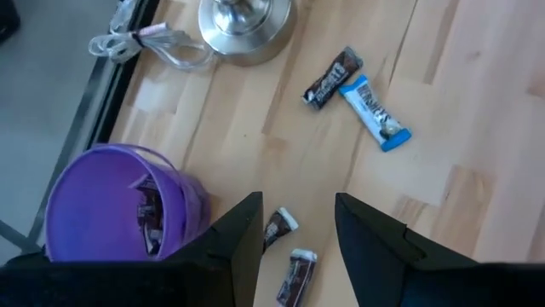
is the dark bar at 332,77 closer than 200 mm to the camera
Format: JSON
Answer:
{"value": false}
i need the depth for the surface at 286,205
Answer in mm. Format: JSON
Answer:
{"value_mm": 336}
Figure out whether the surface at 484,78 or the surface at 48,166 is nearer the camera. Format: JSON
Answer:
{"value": "surface at 484,78"}
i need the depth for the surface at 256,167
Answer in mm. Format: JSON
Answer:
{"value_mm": 351}
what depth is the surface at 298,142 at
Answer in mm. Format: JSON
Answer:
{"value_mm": 341}
